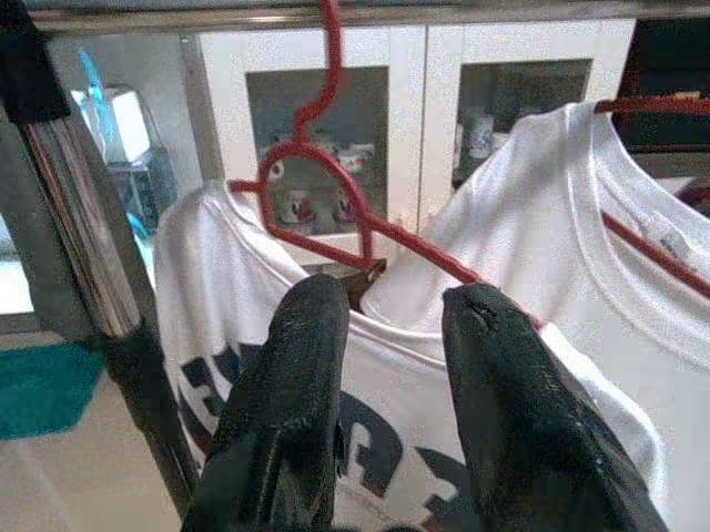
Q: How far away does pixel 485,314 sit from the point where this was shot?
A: ~8.0 cm
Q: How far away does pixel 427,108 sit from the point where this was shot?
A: ~80.7 cm
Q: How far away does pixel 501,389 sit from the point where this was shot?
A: ~6.7 cm
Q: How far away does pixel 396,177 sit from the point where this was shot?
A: ~86.6 cm
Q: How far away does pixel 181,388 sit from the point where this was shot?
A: ~35.0 cm
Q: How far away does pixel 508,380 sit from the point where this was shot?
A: ~6.7 cm
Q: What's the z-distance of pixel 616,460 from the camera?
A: ~6.1 cm
